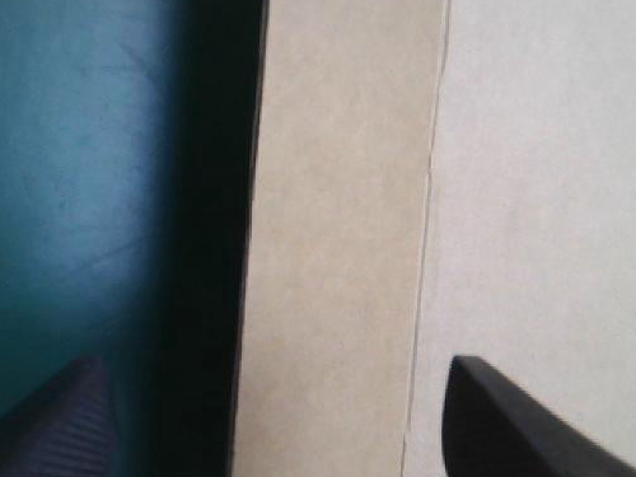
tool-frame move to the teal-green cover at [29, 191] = 0.072 m to the left, 0.020 m up and 0.074 m forward
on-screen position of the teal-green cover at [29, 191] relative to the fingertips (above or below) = above
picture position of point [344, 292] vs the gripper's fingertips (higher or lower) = higher
